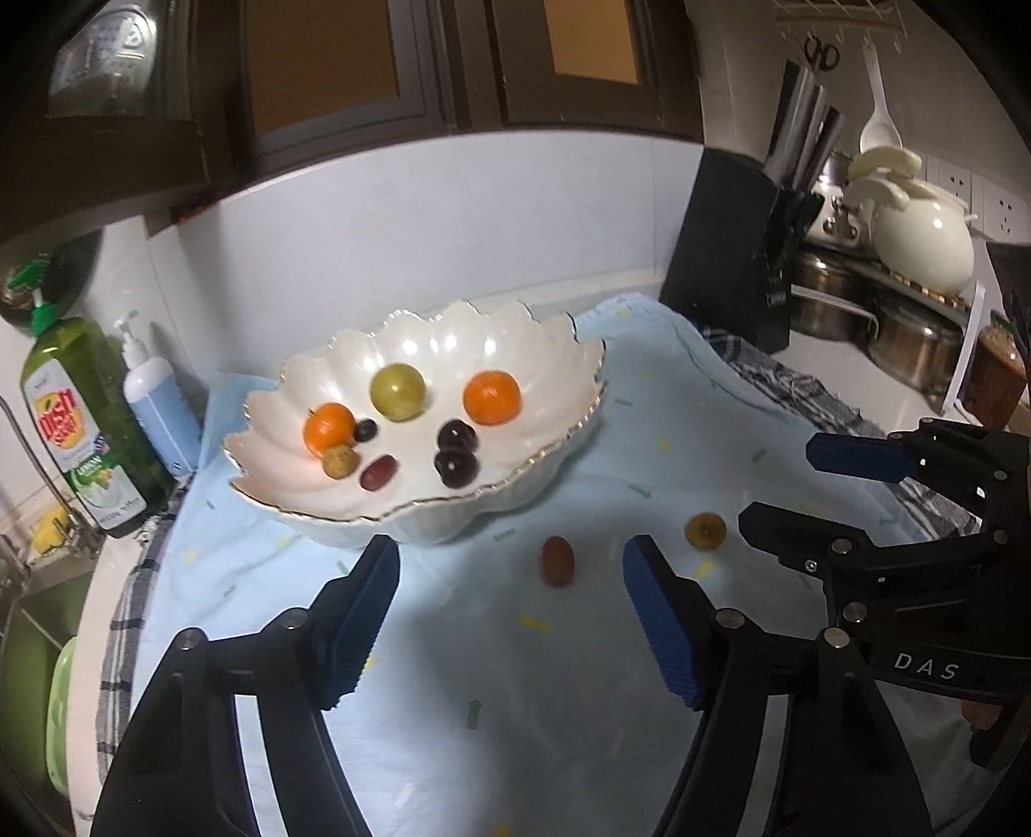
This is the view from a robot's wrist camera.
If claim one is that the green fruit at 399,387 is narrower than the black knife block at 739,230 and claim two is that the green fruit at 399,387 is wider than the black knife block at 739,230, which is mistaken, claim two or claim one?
Claim two
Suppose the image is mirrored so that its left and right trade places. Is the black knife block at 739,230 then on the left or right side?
Left
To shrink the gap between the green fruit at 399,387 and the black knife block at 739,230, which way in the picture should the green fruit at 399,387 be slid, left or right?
Right
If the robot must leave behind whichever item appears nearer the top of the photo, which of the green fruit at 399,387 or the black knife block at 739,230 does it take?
The green fruit
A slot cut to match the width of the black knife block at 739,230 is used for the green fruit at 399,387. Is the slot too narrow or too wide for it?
Too wide
